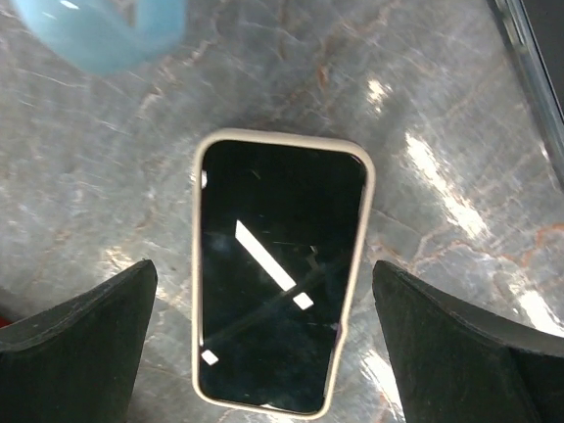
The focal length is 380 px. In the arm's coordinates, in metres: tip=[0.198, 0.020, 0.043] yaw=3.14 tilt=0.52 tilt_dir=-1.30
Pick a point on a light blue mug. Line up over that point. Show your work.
Light blue mug: pixel (69, 14)
Going straight down, the gripper lands at: (272, 242)
Error right in the image ≈ -0.021 m
Error up in the image ≈ 0.081 m
Image right, in the arm's axes = (cos(yaw), sin(yaw)) = (cos(3.14), sin(3.14)) = (-1.000, 0.002)
Image up, in the arm's axes = (-sin(yaw), cos(yaw)) = (-0.002, -1.000)
Move = error right × image right + error up × image up = -0.021 × (-1.000, 0.002) + 0.081 × (-0.002, -1.000) = (0.021, -0.081) m
Goal = tip + move = (0.198, 0.020) + (0.021, -0.081) = (0.219, -0.061) m
Length of the move = √(0.021² + (-0.081)²) = 0.084 m
Lined up already (within 0.02 m)? 0.084 ≥ 0.02, so no
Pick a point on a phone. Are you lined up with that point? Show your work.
Phone: pixel (284, 200)
Going straight down, the gripper lands at: (272, 242)
Error right in the image ≈ 0.006 m
Error up in the image ≈ 0.020 m
Image right, in the arm's axes = (cos(yaw), sin(yaw)) = (cos(3.14), sin(3.14)) = (-1.000, 0.002)
Image up, in the arm's axes = (-sin(yaw), cos(yaw)) = (-0.002, -1.000)
Move = error right × image right + error up × image up = 0.006 × (-1.000, 0.002) + 0.020 × (-0.002, -1.000) = (-0.006, -0.020) m
Goal = tip + move = (0.198, 0.020) + (-0.006, -0.020) = (0.192, 0.000) m
Length of the move = √((-0.006)² + (-0.020)²) = 0.021 m
Lined up (within 0.02 m)? 0.021 ≥ 0.02, so no
